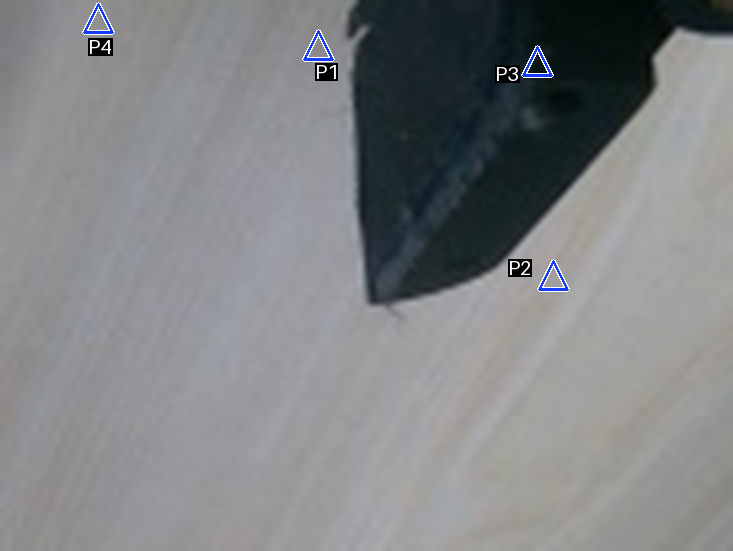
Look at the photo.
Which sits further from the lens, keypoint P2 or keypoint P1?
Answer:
keypoint P2
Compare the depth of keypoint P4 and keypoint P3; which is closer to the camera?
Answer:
keypoint P3
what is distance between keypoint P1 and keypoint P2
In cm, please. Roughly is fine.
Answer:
7
